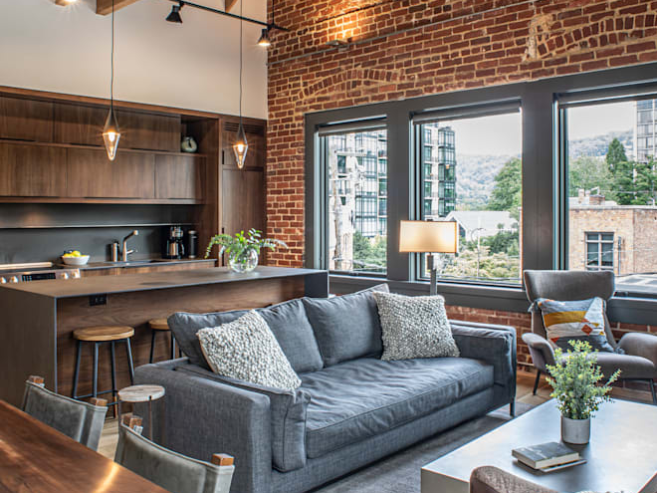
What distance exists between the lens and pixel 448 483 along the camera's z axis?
2461 millimetres

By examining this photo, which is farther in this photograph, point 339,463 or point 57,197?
point 57,197

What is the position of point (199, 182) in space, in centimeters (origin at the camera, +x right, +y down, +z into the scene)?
(-147, -74, 738)

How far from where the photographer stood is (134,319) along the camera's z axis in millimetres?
4596

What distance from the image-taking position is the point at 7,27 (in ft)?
19.2

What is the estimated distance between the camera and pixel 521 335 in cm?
528

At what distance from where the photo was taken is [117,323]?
4.48m

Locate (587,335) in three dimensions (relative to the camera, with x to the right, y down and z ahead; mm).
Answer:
(1829, 626, 4330)

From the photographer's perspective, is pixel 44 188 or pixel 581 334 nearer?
pixel 581 334

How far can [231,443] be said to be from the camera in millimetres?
2831

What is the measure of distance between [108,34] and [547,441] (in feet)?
18.7

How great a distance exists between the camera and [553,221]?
5064mm

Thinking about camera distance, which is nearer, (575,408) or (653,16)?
(575,408)

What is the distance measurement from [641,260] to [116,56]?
5293 mm

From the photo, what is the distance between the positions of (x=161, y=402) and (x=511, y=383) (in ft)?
7.39

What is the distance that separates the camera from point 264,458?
9.18 feet

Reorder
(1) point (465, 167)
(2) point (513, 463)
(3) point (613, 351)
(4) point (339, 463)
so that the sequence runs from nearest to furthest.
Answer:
(2) point (513, 463)
(4) point (339, 463)
(3) point (613, 351)
(1) point (465, 167)

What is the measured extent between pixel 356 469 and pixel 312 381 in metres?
0.61

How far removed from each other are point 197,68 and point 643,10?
15.2ft

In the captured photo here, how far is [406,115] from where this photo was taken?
608cm

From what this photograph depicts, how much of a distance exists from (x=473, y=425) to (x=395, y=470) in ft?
2.73

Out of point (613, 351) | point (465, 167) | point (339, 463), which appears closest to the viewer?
point (339, 463)

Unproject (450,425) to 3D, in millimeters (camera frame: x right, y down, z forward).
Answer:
(734, 1071, 3772)
